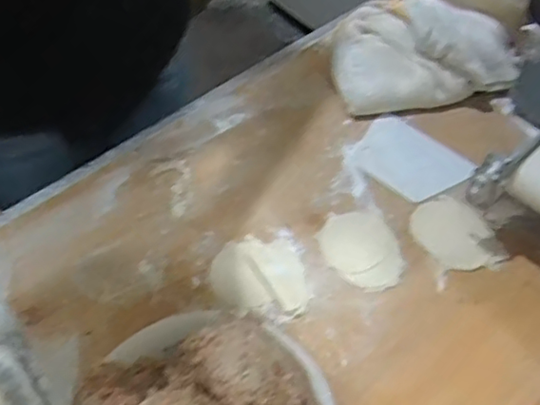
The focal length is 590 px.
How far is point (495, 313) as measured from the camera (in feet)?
1.784

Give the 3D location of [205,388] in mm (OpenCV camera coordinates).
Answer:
(-42, 121, 384)

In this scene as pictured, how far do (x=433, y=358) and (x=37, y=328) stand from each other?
0.368 meters

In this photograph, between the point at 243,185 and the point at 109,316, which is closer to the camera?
the point at 109,316

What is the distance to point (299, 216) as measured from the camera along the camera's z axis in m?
0.620

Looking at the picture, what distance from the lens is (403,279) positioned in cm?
57.0

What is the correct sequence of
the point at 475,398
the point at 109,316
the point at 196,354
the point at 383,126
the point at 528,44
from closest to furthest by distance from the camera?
the point at 196,354 → the point at 475,398 → the point at 109,316 → the point at 528,44 → the point at 383,126

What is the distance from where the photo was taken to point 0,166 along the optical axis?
27.97 inches

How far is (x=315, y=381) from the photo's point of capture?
44.4cm

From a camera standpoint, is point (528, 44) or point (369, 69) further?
point (369, 69)

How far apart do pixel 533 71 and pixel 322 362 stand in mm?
386

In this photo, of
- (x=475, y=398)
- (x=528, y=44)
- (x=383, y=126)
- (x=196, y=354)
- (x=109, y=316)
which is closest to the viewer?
(x=196, y=354)

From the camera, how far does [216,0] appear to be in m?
2.133

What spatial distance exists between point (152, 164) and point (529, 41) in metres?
0.421

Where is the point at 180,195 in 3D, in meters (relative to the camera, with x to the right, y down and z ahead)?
(-0.098, -0.008, 0.647)

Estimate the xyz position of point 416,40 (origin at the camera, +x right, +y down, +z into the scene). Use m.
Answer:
(0.165, -0.182, 0.668)

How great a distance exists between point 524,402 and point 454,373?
0.192 feet

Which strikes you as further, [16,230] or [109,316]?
[16,230]

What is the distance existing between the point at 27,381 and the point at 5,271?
0.118m

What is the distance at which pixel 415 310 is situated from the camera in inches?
21.74

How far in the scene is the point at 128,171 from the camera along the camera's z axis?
0.666 metres

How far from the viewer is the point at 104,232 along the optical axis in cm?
61.9

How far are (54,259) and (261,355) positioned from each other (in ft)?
0.947
